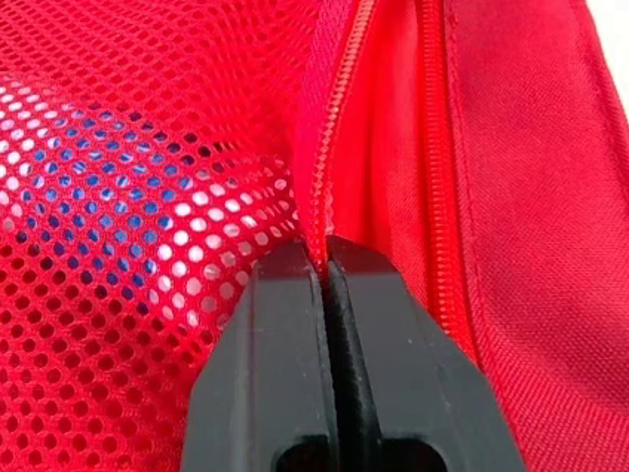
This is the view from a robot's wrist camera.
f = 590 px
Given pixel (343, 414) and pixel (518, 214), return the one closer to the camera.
pixel (343, 414)
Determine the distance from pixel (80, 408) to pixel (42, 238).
3.1 centimetres
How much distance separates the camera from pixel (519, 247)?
11.2 centimetres
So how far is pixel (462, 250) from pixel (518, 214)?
1.6 centimetres
